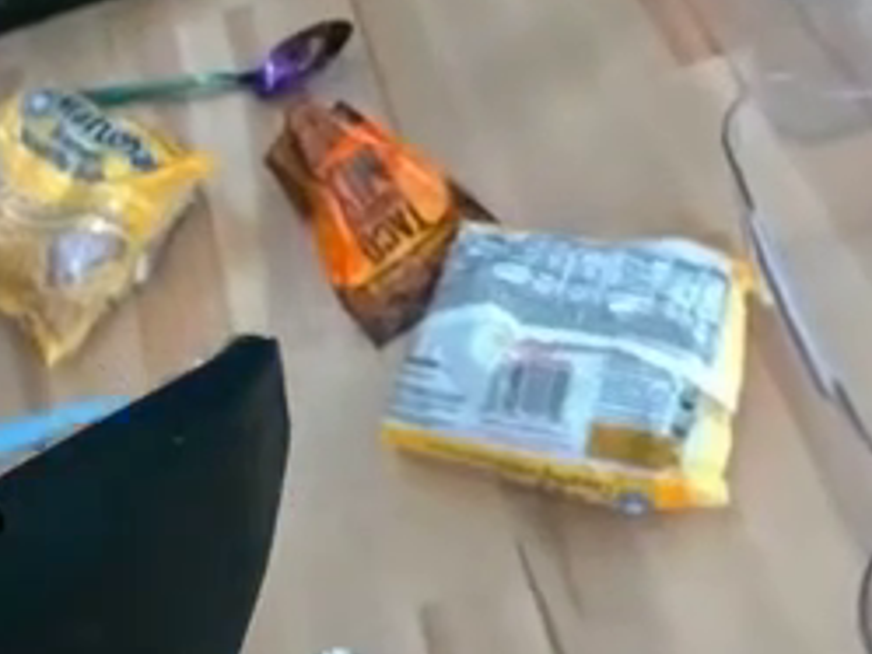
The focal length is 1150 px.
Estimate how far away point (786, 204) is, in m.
0.512
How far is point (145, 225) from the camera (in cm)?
51.8
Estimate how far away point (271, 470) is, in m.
0.100
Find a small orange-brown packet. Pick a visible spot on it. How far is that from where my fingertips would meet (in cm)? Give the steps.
Where the fingertips would meet: pixel (655, 400), depth ≈ 10.9 cm
Small orange-brown packet: pixel (383, 201), depth ≈ 52.5 cm
Ahead = object depth - fingertip depth = 52.5 - 10.9 = 41.6 cm
Right of the fingertips ≈ -8.4 cm
Down from the fingertips ≈ -2.1 cm
Distance = √(ahead² + right² + down²) = √(41.6² + (-8.4)² + (-2.1)²) = 42.5 cm
